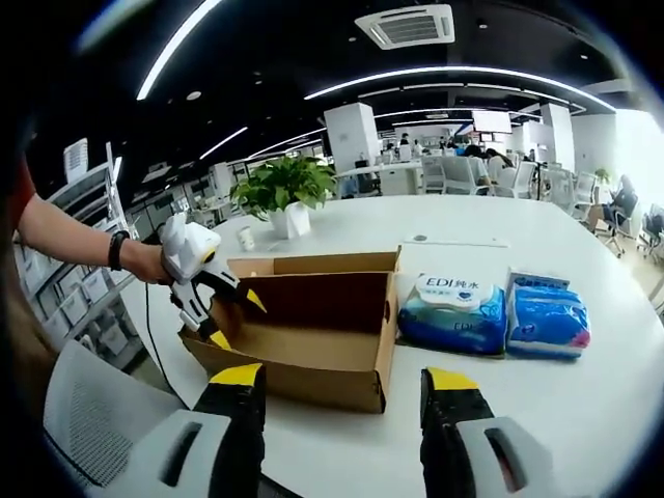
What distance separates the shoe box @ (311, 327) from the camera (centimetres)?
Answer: The camera is 34.2 centimetres from the shoe box @ (311, 327).
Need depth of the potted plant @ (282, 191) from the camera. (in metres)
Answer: Roughly 0.627 metres from the viewpoint.
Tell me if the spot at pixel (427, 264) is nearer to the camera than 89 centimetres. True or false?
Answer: True
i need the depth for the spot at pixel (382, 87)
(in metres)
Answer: 3.784 metres from the camera.
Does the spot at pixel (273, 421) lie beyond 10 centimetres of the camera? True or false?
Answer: True
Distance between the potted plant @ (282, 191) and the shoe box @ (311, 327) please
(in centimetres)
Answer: ~45.6 centimetres
